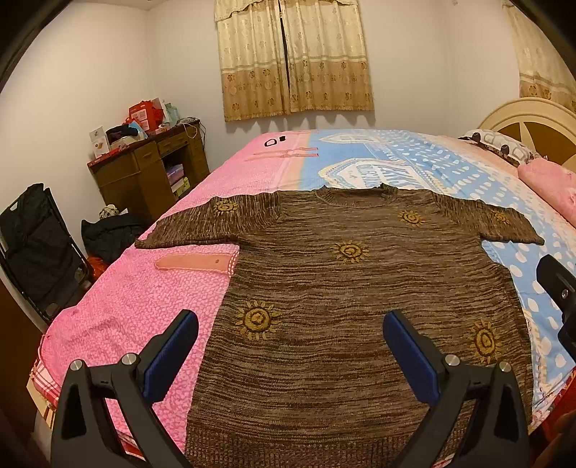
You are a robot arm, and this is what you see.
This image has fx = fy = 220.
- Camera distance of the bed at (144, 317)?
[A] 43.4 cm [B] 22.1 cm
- [B]
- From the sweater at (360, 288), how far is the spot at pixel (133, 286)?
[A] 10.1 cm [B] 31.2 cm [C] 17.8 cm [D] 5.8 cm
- [B]
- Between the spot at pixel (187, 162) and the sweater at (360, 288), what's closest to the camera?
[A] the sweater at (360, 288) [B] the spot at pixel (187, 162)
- [A]
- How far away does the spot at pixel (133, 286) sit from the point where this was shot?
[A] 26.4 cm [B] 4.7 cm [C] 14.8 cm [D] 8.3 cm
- [A]
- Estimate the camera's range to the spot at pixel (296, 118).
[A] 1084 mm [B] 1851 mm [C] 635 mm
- [B]
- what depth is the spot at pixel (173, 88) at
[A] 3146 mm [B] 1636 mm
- [B]
